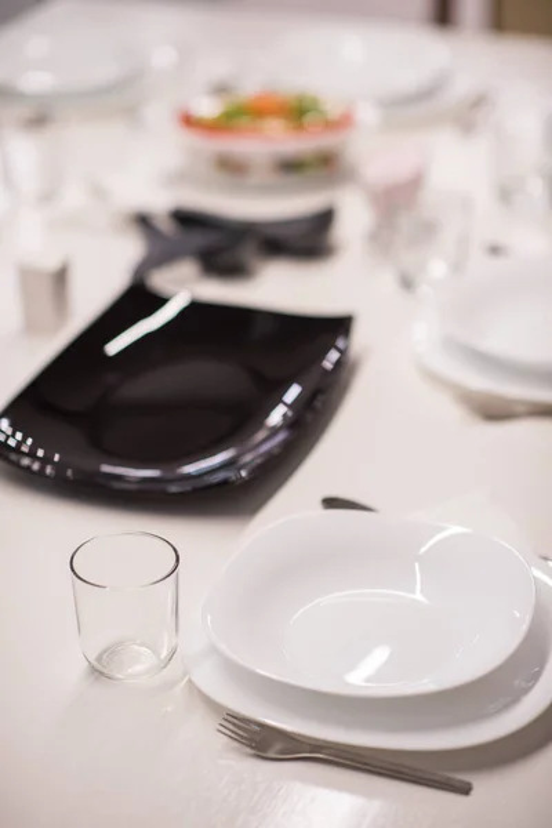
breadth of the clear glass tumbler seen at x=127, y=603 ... 6.8 cm
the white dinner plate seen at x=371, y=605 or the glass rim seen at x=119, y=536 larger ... the white dinner plate
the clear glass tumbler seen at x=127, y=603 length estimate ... 9.7 cm
